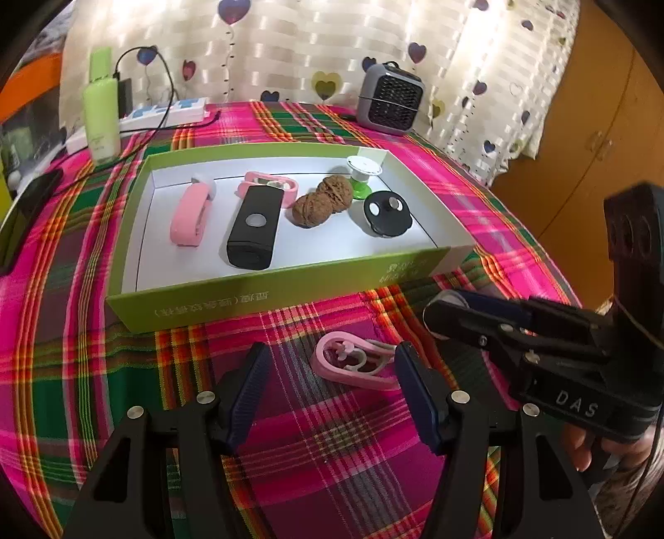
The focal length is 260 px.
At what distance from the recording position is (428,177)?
0.321 metres

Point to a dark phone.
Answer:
(29,216)

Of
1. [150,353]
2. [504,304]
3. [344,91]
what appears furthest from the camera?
[344,91]

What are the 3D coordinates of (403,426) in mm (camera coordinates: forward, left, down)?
(116, -38, 76)

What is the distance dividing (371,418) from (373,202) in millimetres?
157

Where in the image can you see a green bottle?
(102, 112)

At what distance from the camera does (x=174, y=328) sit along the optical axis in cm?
11.7

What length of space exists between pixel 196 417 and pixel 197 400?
0.010m

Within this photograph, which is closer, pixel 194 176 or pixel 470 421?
pixel 470 421

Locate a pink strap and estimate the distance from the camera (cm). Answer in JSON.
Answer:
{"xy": [189, 214], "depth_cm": 14.0}

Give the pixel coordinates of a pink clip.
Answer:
[353,365]

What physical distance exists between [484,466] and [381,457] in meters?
0.074

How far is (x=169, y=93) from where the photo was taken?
261mm

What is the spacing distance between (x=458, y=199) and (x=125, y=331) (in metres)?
0.375

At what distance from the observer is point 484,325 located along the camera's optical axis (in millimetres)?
111

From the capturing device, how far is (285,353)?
0.419 feet

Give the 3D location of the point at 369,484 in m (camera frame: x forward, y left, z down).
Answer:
(0.093, -0.018, 0.097)

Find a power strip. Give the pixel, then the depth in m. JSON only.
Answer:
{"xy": [182, 115], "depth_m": 0.271}

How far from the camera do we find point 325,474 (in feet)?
0.307

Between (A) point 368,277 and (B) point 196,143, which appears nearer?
(A) point 368,277

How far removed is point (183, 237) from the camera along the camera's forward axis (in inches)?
5.43

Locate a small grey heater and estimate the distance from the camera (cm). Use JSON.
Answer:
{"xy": [390, 98], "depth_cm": 35.2}

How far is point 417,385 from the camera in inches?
3.32
